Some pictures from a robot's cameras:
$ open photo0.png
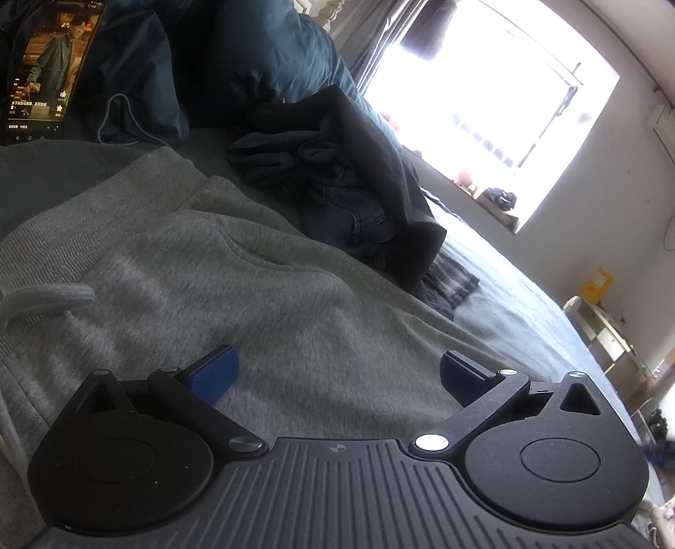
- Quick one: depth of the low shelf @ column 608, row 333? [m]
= 1.45
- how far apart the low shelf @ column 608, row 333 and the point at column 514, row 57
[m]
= 2.20
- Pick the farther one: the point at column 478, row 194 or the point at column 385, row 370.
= point at column 478, row 194
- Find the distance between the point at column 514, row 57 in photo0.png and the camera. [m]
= 1.81
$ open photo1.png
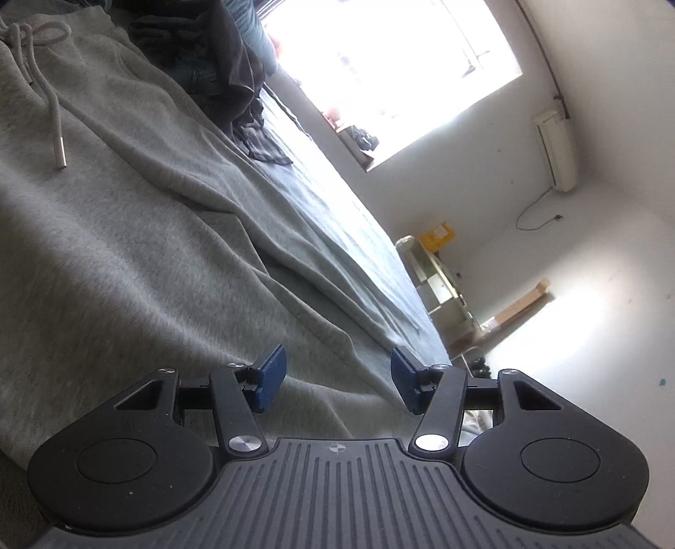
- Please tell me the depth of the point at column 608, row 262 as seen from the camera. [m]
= 1.76
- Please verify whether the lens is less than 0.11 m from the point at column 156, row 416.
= yes
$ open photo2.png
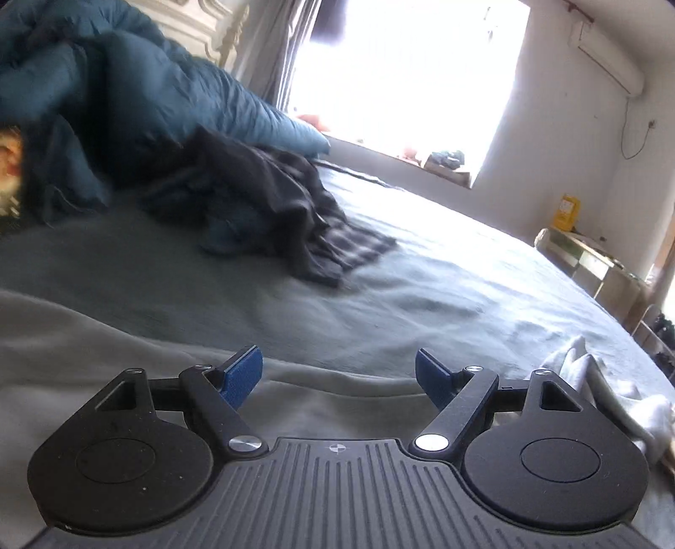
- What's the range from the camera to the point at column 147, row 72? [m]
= 0.40
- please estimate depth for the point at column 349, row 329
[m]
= 0.33
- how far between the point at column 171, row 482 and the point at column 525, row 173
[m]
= 2.45
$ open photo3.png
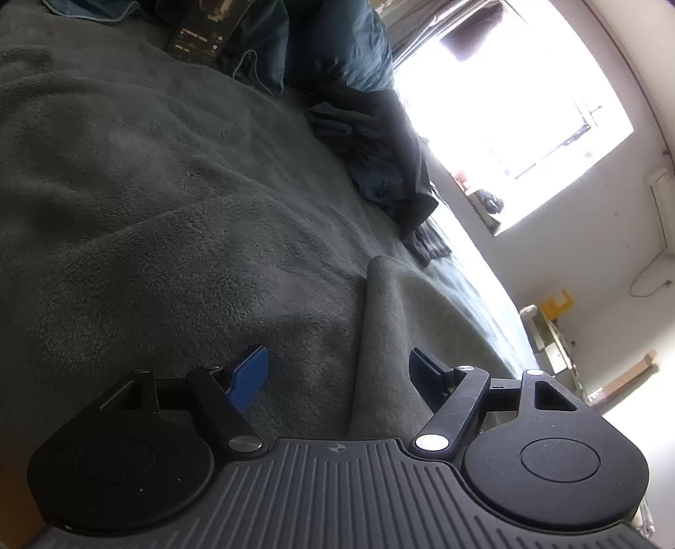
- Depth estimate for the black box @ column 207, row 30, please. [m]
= 0.26
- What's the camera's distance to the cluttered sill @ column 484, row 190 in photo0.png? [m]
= 2.07
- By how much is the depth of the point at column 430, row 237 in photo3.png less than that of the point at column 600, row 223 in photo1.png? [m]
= 1.30
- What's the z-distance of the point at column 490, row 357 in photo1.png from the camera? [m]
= 2.02
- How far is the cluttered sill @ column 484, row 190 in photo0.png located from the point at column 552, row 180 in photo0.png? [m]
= 0.53
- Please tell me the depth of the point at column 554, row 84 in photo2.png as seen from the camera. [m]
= 1.60
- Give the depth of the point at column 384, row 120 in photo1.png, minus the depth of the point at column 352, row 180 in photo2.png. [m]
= 1.43
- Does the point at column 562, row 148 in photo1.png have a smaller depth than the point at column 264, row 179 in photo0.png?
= no
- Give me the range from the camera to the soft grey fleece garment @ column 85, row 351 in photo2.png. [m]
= 0.17
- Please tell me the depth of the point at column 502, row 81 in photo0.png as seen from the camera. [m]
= 1.97
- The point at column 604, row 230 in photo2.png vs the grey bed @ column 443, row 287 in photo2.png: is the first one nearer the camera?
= no
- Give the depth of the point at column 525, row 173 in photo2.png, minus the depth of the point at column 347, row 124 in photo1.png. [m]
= -0.37
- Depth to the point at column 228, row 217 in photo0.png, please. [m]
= 0.20
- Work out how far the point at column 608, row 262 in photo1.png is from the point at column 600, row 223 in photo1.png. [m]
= 0.44
